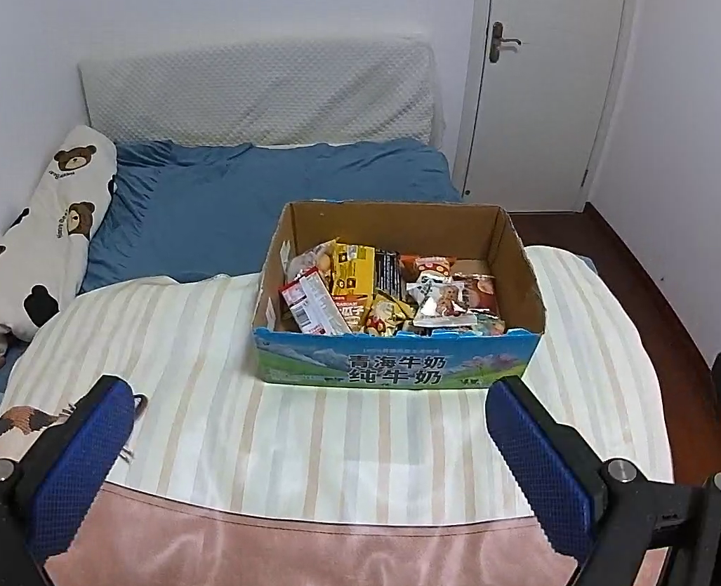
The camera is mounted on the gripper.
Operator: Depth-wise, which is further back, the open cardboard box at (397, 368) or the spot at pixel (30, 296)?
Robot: spot at pixel (30, 296)
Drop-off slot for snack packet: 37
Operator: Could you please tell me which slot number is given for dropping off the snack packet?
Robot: The drop-off slot given for the snack packet is 37.
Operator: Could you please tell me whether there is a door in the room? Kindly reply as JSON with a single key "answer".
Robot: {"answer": "yes"}
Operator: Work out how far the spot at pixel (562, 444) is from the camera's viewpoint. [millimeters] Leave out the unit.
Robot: 91
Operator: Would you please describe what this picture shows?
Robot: An open cardboard box of packaged snacks sits on a bed with striped and blue bedding, with two blue-padded gripper fingers in the foreground.
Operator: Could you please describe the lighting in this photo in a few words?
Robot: Fairly even indoor lighting
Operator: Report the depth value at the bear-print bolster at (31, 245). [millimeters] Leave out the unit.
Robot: 1045
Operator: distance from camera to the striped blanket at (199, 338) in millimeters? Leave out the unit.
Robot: 602
